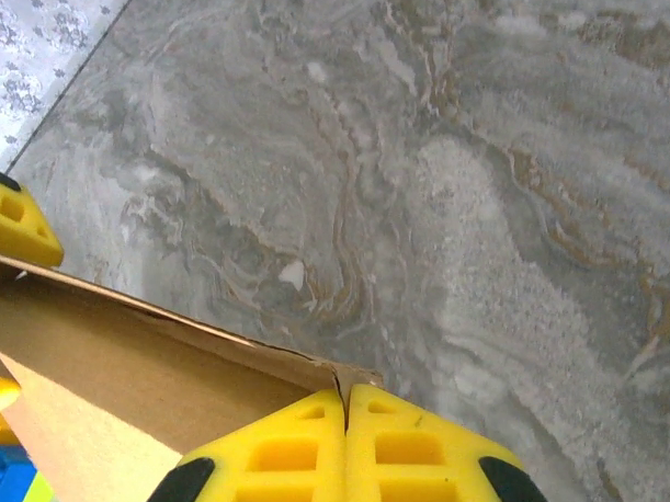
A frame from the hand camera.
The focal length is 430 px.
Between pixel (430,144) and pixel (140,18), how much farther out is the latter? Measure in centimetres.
31.0

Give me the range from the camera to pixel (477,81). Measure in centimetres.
27.3

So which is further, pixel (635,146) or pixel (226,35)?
pixel (226,35)

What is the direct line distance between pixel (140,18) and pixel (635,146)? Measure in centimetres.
61.7

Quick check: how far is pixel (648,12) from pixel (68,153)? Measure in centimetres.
57.2

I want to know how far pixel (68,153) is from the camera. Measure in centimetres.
51.7

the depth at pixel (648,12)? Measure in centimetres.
23.6

